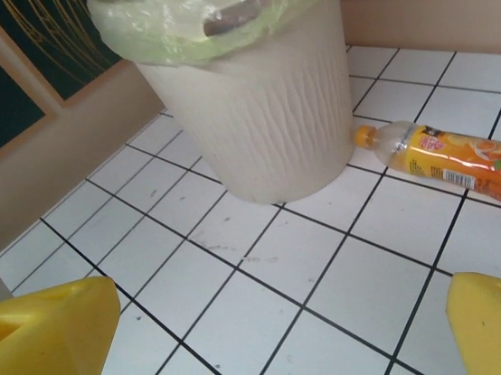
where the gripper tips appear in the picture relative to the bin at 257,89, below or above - below
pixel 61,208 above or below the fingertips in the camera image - above
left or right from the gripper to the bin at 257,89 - left
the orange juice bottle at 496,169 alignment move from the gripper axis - right: 22.2 cm; down: 9.5 cm
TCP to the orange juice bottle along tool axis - 25.1 cm
